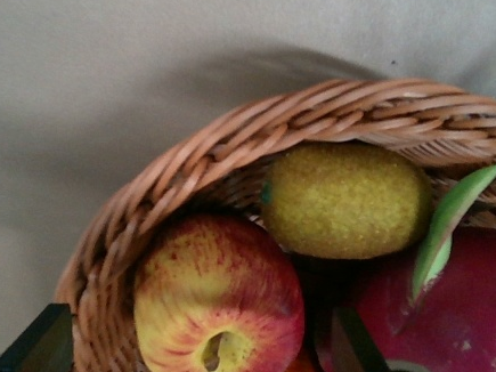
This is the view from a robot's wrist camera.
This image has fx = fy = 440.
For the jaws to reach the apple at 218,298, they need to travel 0.2 inches to the right, 0.7 inches up and 0.4 inches back.
